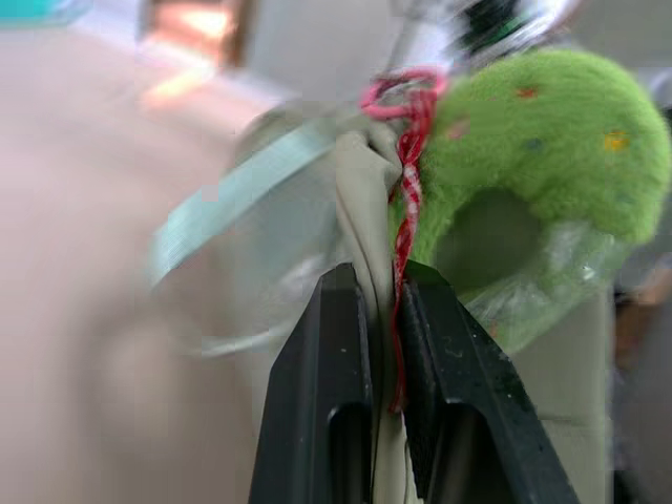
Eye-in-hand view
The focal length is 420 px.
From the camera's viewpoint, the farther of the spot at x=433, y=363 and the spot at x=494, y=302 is the spot at x=494, y=302.
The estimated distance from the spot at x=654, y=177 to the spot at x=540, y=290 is thirty-two millimetres.
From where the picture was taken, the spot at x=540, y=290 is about ninety-six millimetres away.
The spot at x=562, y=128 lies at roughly ninety-one millimetres from the camera.
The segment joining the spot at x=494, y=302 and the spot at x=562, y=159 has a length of thirty-six millimetres.
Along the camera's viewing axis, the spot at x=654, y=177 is eighty-four millimetres out.
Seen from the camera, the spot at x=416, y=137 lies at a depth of one hundred two millimetres.
